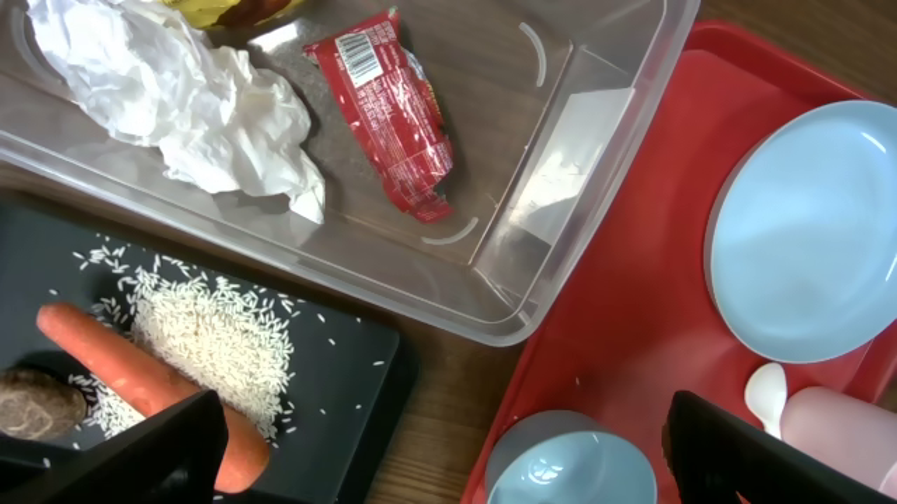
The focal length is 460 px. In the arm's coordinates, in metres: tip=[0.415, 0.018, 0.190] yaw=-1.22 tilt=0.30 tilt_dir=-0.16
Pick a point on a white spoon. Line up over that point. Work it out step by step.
White spoon: at (767, 385)
Spot straight below the gripper: (401, 246)
Offset right in the picture: about 0.283 m
Offset up in the picture: about -0.115 m
Picture right, in the arm's axes = (cos(yaw), sin(yaw)) = (cos(-1.22), sin(-1.22)) = (0.344, -0.939)
Picture up, in the arm's axes = (-sin(yaw), cos(yaw)) = (0.939, 0.344)
Move = offset right * picture right + offset up * picture up = 0.283 * (0.344, -0.939) + (-0.115) * (0.939, 0.344) = (-0.011, -0.305) m
Target = tip + move = (0.415, 0.018) + (-0.011, -0.305) = (0.404, -0.287) m
Length of the move = sqrt((-0.011)^2 + (-0.305)^2) = 0.305 m
Lined up before moving (within 0.02 m)? 0.305 >= 0.02, so no
